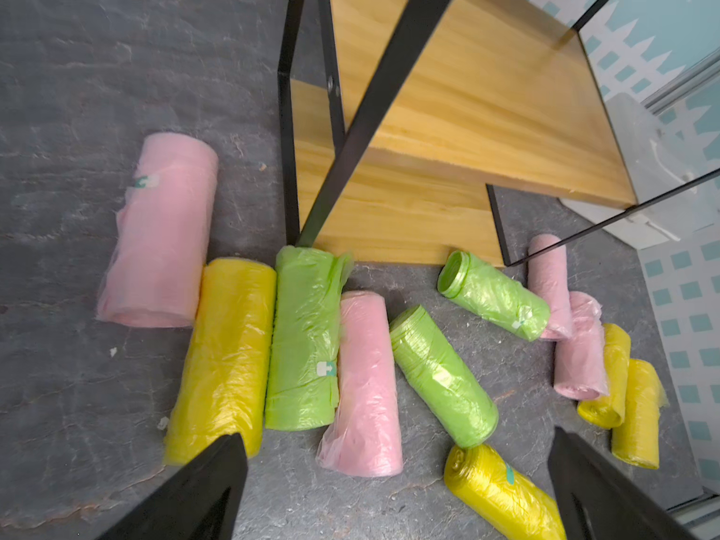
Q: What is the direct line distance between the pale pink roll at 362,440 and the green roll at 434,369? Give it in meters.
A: 0.088 m
